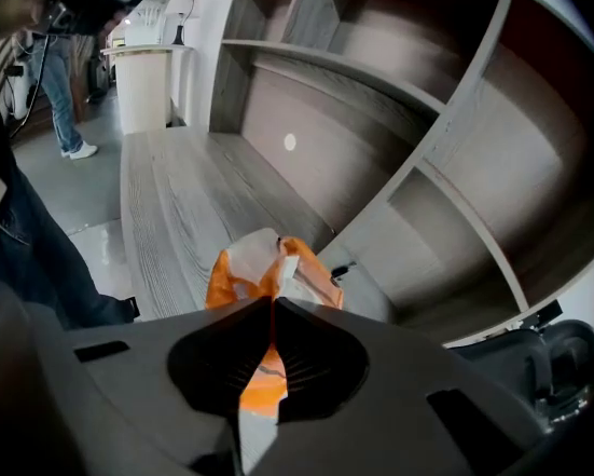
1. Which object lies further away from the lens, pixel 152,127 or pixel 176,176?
Pixel 152,127
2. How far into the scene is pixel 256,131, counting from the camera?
50.8 centimetres
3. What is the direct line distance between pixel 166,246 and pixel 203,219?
9.2 centimetres
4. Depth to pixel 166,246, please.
23.9 centimetres
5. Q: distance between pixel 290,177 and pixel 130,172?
46.1 centimetres
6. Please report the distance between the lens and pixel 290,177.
48.4 centimetres
